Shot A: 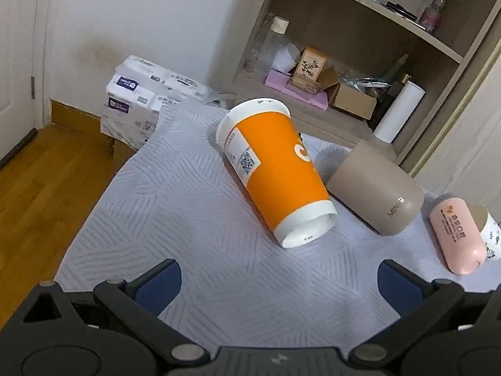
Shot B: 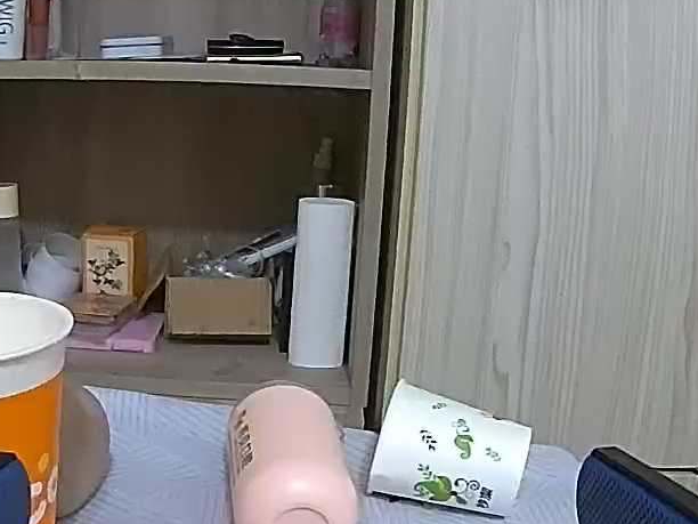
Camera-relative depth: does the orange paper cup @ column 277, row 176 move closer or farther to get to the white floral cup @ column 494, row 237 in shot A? farther
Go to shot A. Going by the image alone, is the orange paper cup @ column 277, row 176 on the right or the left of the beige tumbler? left
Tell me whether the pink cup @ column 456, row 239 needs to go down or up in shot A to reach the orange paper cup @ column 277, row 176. up
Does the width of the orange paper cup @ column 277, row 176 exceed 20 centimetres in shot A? No.
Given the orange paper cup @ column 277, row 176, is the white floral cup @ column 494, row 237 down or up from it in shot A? down
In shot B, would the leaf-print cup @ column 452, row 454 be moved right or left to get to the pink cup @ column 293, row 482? left
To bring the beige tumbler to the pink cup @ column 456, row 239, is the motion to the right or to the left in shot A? right
